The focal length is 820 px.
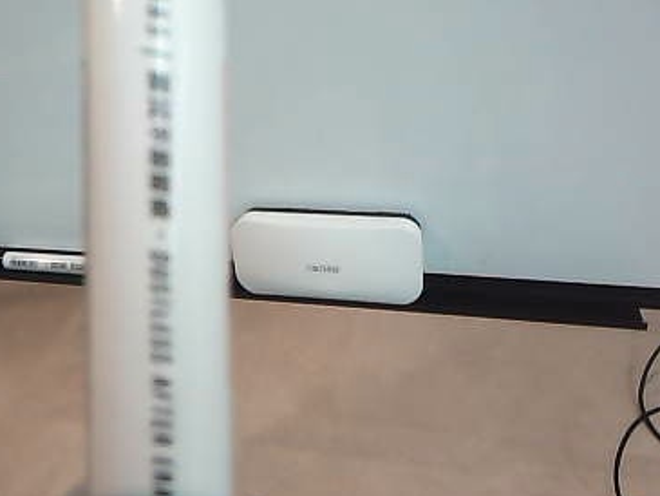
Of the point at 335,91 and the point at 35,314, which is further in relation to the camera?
the point at 35,314

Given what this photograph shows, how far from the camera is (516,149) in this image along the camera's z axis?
0.512 m

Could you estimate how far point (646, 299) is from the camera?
0.545 meters

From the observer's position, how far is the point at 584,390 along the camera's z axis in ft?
4.812

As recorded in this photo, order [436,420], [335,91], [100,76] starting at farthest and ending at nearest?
[436,420] > [335,91] > [100,76]

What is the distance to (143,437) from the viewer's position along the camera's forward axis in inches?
2.96

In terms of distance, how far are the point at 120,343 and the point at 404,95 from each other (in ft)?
1.477

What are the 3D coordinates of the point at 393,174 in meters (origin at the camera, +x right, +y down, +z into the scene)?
(0.041, -0.048, 0.537)

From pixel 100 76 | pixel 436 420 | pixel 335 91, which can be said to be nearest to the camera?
pixel 100 76

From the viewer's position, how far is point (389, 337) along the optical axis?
1.627m

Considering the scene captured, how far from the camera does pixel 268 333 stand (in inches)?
65.63

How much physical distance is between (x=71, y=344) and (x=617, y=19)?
1.447 meters

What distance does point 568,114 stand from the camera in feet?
1.622

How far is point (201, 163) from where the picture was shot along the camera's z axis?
0.238 ft

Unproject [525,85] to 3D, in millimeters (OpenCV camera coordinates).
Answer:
(114, -95, 490)

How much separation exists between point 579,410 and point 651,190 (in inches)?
39.05

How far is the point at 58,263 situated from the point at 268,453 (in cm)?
84.3

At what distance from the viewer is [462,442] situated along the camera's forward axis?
138.2 cm

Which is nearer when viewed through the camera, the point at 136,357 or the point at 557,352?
the point at 136,357

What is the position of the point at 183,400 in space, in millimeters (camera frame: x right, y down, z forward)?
(-14, 14, 76)

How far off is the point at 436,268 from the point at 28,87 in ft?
1.021

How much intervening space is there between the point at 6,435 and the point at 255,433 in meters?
0.461

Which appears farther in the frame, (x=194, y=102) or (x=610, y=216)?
(x=610, y=216)
